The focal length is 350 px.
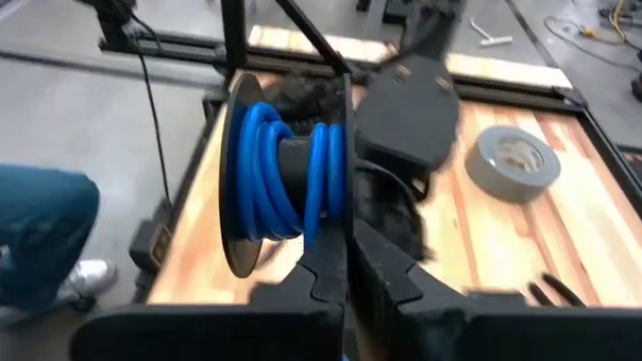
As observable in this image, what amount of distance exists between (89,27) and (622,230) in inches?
105.69

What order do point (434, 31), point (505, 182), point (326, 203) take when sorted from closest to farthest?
1. point (326, 203)
2. point (434, 31)
3. point (505, 182)

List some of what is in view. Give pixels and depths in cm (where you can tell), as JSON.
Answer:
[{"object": "black disc flange", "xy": [229, 190], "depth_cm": 10.9}, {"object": "blue cord", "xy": [277, 179]}]

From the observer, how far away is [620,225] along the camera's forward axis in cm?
56.3

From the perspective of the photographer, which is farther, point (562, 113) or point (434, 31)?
point (562, 113)

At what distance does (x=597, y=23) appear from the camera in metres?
3.003

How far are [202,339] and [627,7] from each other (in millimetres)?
4522

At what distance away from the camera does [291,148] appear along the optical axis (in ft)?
0.395

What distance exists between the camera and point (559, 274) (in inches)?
19.43

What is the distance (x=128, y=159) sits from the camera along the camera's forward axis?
1486 mm

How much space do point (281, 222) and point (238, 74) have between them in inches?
25.32

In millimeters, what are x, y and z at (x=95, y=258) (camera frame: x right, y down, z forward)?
(-802, 277, 1195)

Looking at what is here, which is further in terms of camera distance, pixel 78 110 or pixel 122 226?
pixel 78 110

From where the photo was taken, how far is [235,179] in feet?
0.369

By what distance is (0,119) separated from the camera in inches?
61.28

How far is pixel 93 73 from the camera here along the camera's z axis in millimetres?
1823

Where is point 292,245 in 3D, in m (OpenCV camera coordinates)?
(-0.039, 0.089, 0.472)

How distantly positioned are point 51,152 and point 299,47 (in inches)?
53.05
